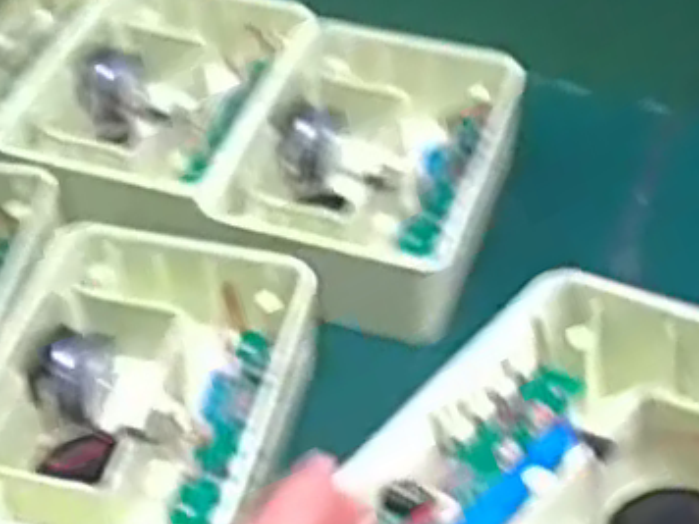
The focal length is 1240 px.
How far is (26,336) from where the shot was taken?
1.526 feet

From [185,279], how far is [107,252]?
0.034 meters

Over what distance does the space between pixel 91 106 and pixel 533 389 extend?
29.2 centimetres

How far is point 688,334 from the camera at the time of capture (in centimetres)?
37.3

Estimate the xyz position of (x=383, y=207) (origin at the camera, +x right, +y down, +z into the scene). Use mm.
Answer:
(15, -25, 565)

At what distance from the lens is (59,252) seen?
49.2 centimetres

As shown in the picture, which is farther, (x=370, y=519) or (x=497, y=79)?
(x=497, y=79)

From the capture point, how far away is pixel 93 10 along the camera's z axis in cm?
61.1

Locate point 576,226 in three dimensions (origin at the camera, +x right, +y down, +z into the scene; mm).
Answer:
(103, -16, 569)

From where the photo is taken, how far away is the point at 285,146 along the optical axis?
56.3 centimetres

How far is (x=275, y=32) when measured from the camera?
1.958 ft

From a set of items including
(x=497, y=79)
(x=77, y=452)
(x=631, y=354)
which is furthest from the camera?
(x=497, y=79)

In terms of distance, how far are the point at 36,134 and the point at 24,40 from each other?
0.084 metres

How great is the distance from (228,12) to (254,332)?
0.624 feet

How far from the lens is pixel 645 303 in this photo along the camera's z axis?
380 millimetres

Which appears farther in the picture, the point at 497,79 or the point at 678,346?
the point at 497,79

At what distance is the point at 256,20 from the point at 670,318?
298 millimetres

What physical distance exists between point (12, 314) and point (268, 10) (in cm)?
21.1

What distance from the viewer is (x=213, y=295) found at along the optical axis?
49.9cm

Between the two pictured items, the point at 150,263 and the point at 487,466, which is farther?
the point at 150,263

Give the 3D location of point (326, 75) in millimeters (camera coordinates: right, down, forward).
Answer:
(-11, -88, 588)

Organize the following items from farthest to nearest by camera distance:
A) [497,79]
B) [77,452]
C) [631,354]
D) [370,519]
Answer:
[497,79] → [77,452] → [631,354] → [370,519]

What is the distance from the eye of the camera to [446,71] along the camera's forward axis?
0.576m
